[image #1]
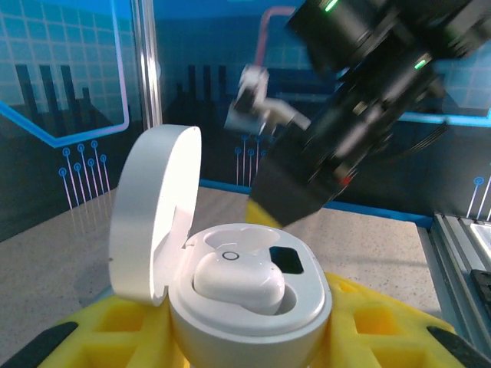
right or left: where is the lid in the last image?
left
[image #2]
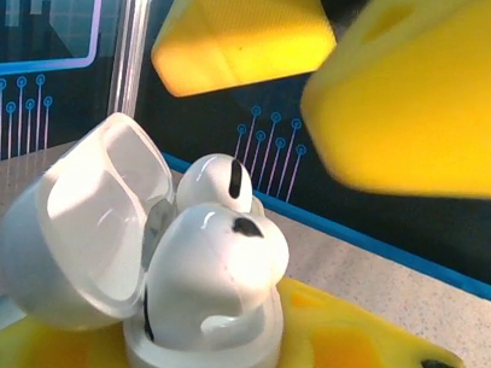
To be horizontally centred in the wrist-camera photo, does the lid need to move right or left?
right
